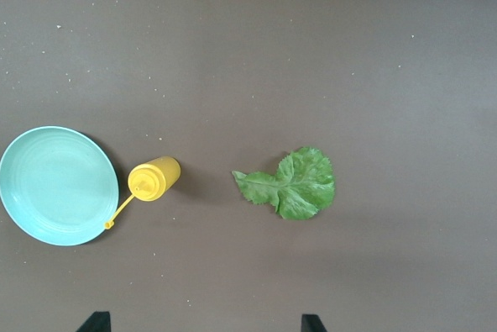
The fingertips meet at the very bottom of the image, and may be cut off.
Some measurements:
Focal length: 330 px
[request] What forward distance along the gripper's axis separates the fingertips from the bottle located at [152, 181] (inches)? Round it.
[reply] about 9 in
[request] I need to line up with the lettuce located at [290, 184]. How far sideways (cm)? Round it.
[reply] 11 cm right
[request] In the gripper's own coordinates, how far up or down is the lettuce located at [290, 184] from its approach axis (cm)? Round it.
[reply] 5 cm up
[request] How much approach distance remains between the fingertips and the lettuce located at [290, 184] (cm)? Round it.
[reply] about 38 cm
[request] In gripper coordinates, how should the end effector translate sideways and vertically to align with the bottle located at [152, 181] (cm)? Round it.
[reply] 8 cm left, then 6 cm up
